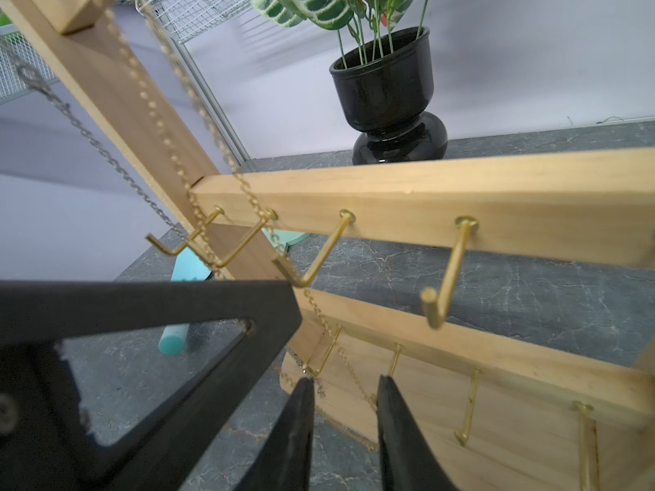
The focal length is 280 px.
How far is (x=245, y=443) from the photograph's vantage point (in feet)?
0.781

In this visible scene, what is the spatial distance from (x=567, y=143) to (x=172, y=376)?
21.08 inches

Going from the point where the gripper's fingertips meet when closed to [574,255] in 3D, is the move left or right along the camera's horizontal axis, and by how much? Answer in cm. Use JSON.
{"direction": "right", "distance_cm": 5.8}

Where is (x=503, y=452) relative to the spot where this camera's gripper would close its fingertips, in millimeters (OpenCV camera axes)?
(97, 64, 61)

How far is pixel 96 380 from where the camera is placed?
0.371m

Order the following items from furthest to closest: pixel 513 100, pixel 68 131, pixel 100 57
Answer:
pixel 68 131
pixel 513 100
pixel 100 57

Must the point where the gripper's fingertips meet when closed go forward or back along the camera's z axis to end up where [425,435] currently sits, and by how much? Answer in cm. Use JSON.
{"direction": "forward", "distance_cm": 8.2}

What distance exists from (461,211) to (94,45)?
0.150m

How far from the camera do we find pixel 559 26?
31.2 centimetres

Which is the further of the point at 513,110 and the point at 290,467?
the point at 513,110

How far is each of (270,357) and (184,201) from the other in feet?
0.321

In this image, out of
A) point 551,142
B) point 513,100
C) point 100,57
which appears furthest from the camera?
point 513,100

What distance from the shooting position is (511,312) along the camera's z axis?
222 mm

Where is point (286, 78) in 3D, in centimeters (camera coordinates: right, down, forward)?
(-8.3, -32.0, 56.2)

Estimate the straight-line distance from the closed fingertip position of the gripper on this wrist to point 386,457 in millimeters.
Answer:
26

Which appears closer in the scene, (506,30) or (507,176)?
(507,176)

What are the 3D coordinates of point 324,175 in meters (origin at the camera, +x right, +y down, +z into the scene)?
(-0.001, -0.025, 0.103)

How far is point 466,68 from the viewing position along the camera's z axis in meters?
0.392

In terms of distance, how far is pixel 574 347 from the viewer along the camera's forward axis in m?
0.188

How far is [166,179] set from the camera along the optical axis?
0.443 feet

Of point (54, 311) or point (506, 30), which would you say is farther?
point (506, 30)

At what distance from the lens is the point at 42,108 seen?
497mm

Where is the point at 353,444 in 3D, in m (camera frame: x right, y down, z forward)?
(0.020, 0.136, 0.204)

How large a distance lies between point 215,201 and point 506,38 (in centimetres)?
43.3

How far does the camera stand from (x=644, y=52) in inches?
11.23

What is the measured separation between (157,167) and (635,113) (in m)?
0.515

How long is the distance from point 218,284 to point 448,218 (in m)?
0.064
